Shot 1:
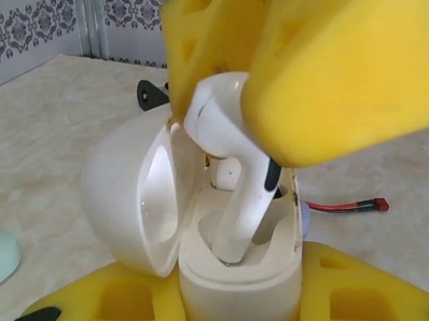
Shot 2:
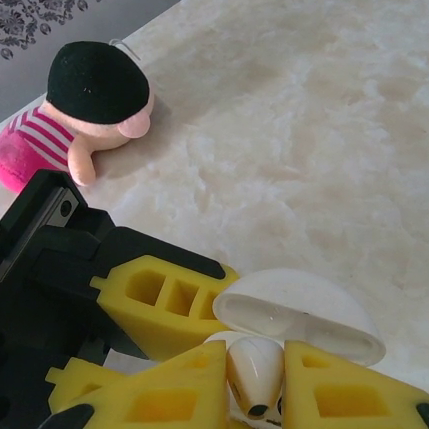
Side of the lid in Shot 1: left.
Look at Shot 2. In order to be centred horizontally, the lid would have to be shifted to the left.
